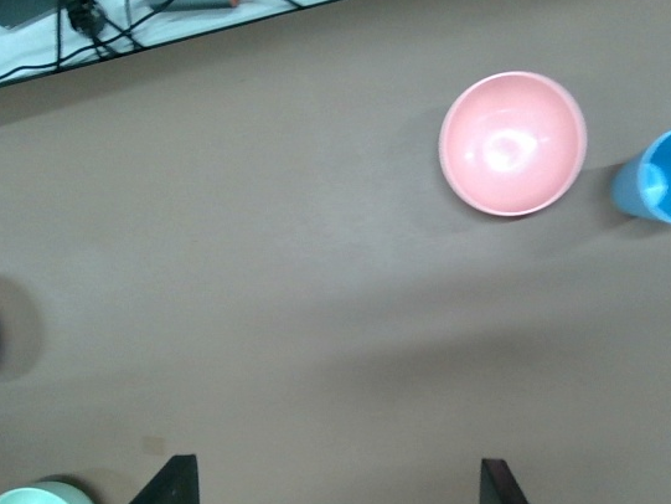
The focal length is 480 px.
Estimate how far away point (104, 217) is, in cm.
57.0
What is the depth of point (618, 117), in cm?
49.9
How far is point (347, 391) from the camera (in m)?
0.561
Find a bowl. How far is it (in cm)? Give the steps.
Pixel: (514, 133)
Edge pixels: (439, 144), (586, 144)
Size in pixels = 586 − 439 = 147 px
Actual size ≈ 14.0 cm
Depth = focal length × actual size / size in pixels = 480 × 14.0 / 147 = 45.7 cm
